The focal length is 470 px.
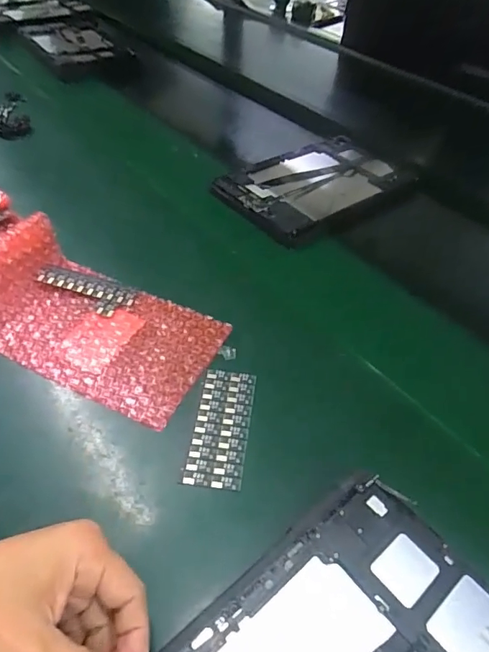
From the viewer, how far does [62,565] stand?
0.217 meters

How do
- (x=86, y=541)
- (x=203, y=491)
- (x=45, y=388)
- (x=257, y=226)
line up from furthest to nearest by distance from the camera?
(x=257, y=226) > (x=45, y=388) > (x=203, y=491) > (x=86, y=541)

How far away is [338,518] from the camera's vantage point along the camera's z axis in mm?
286

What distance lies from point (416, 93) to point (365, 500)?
846 mm

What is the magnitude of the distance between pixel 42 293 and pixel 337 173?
0.385m

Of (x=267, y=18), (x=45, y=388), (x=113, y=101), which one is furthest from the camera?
(x=267, y=18)

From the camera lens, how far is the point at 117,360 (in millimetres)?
385

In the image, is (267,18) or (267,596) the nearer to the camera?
(267,596)

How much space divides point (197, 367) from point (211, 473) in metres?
0.091

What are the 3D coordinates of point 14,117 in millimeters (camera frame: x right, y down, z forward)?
(-329, -299, 668)

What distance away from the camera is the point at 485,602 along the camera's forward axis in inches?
10.15

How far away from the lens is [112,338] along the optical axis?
39.8cm

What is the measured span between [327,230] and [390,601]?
37.7 centimetres

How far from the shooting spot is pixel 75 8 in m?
1.028

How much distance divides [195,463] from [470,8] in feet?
3.297

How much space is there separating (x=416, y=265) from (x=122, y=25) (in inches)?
34.19

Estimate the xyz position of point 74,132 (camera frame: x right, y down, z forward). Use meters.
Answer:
(-0.243, -0.275, 0.664)

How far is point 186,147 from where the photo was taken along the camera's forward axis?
0.652 m

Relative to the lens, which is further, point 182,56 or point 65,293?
point 182,56

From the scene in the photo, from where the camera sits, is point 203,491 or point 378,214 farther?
point 378,214

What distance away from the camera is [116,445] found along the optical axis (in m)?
0.341

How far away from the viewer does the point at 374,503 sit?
0.291 meters

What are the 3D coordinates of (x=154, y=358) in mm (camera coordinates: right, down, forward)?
(-74, 27, 387)
